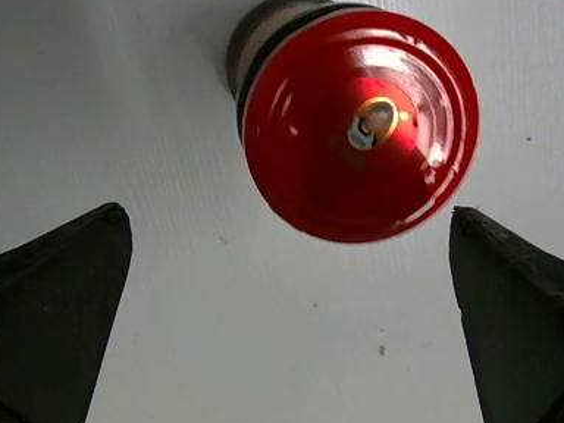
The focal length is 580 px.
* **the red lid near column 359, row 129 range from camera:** 153mm
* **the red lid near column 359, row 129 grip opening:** 66mm
